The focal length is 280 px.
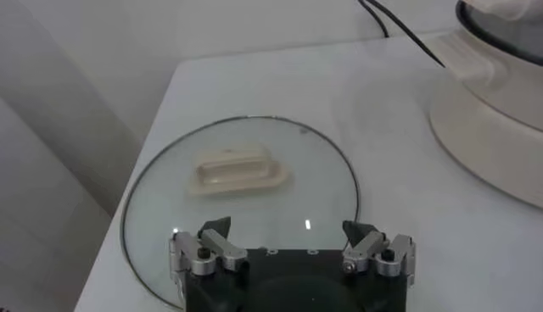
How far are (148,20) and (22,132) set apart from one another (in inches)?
12.27

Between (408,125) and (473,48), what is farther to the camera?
(408,125)

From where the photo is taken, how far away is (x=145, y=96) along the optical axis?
653 millimetres

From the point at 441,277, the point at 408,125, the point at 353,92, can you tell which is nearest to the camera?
the point at 441,277

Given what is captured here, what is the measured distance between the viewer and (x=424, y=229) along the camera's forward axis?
29.3 centimetres

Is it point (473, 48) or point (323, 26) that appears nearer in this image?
point (473, 48)

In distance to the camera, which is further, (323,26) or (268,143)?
(323,26)

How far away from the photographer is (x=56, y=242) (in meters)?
0.56

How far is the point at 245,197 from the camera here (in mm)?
332

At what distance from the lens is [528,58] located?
0.767 feet

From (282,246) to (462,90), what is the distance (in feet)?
0.86

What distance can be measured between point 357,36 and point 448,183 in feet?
1.28

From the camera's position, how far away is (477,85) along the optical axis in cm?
26.7

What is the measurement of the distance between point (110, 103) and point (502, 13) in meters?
0.72

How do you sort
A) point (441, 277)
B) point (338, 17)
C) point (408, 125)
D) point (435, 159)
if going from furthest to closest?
point (338, 17) → point (408, 125) → point (435, 159) → point (441, 277)

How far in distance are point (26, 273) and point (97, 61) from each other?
428mm

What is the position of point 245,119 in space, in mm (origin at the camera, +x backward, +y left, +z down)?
(-429, 42, -57)

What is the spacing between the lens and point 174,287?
0.27m

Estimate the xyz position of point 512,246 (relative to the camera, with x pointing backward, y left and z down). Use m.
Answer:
(-0.270, -0.234, 0.087)

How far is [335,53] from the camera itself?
559 millimetres

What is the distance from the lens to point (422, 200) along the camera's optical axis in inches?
12.43

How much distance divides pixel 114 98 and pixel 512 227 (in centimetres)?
75.1

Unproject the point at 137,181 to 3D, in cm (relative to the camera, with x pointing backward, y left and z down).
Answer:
(-36.3, 17.6, 3.2)
